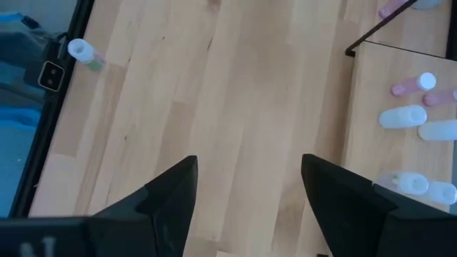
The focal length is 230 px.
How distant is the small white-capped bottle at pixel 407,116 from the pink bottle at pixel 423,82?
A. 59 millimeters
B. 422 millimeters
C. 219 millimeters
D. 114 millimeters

A.

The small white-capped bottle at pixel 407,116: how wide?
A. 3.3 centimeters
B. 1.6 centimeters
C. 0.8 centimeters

A.

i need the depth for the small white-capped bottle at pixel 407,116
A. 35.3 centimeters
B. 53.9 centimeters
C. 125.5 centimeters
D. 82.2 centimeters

A.

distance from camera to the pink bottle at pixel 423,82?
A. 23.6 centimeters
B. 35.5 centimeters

B.

